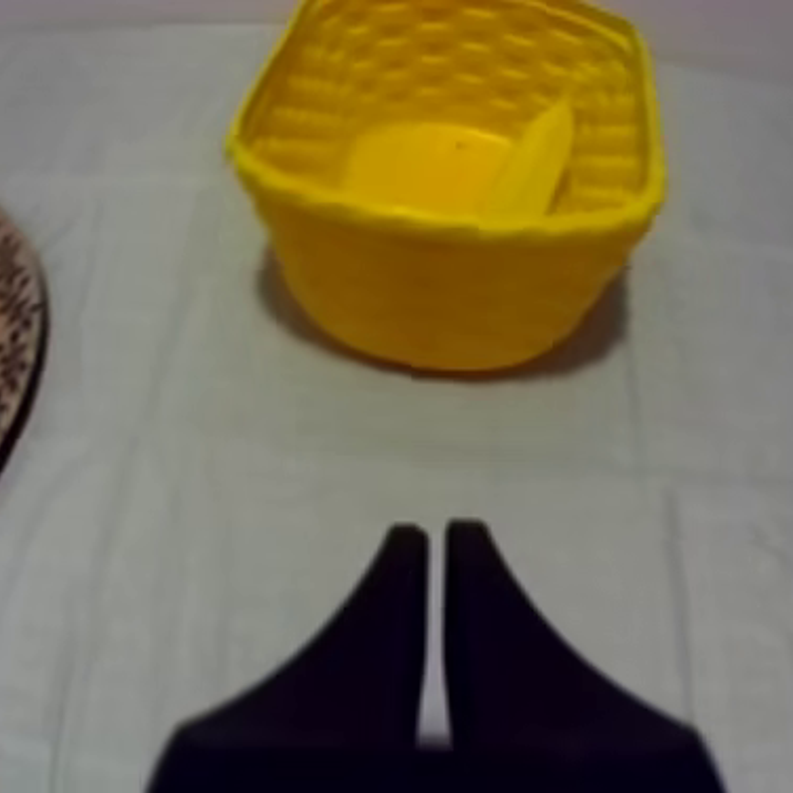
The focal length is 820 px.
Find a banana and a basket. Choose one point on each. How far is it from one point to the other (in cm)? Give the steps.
Banana: at (532, 165), depth ≈ 46.8 cm
Basket: at (454, 285), depth ≈ 31.5 cm
Offset across the image ≈ 10.3 cm
Depth offset = 46.8 − 31.5 = 15.3 cm
Distance = √(offset across the image² + depth offset²) = √(10.3² + 15.3²) = 18.4 cm
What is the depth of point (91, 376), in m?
0.356
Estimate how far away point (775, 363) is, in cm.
40.6
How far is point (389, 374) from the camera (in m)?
0.375
